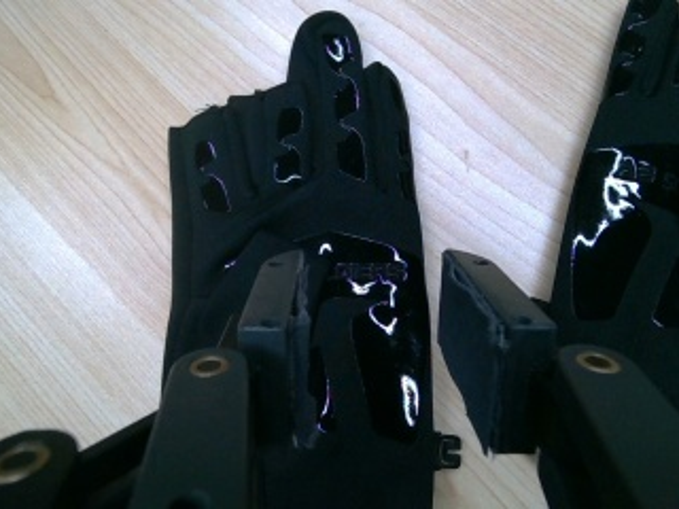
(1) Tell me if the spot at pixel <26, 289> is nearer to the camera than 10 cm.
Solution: no
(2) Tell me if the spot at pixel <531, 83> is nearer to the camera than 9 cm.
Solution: no
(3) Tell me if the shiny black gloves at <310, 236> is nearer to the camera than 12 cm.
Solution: no
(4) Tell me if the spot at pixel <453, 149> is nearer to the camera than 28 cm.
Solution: yes
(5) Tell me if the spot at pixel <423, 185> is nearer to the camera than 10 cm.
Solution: no
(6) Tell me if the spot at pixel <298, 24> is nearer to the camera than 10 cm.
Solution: no
